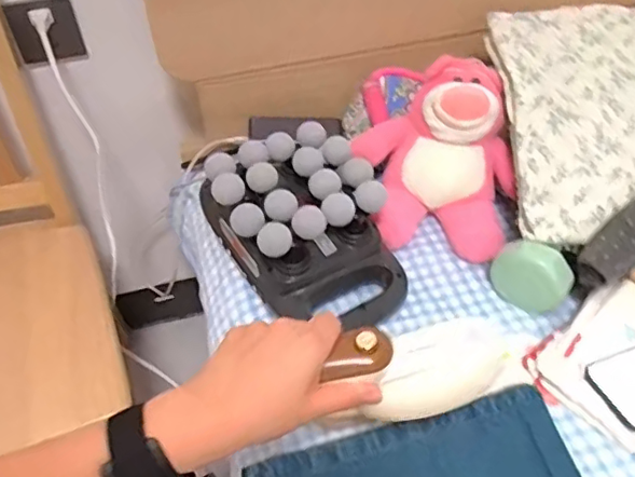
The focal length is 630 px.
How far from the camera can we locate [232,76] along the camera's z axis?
0.840 m

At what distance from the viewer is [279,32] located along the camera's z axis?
2.661 ft

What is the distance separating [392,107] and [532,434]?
1.451 feet

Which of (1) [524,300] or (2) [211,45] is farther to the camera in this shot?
(2) [211,45]

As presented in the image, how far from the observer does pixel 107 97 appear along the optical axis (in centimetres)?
96.3

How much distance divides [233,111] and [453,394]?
55.5 centimetres

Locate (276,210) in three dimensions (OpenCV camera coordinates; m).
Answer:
(-0.043, -0.029, 0.661)

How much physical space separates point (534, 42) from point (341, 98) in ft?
0.874

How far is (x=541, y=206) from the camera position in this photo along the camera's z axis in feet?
2.256

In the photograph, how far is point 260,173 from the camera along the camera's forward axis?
27.17 inches

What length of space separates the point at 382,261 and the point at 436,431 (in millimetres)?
196

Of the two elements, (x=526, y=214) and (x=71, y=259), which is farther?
(x=71, y=259)

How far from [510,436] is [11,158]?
90.4 cm

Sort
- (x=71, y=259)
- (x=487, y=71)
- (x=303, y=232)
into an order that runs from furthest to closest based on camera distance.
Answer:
(x=71, y=259) > (x=487, y=71) > (x=303, y=232)

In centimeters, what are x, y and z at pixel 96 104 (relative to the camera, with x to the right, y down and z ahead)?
(-34.1, -20.7, 96.5)

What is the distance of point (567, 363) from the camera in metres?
0.638

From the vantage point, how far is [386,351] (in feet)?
1.429

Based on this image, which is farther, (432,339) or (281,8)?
(281,8)

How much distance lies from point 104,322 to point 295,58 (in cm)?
43.0

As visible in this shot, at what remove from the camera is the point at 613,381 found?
2.038 ft

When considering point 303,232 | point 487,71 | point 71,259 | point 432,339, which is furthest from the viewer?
point 71,259

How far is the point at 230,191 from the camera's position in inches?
26.93

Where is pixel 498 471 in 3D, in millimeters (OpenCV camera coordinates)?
(159, 204, 550)
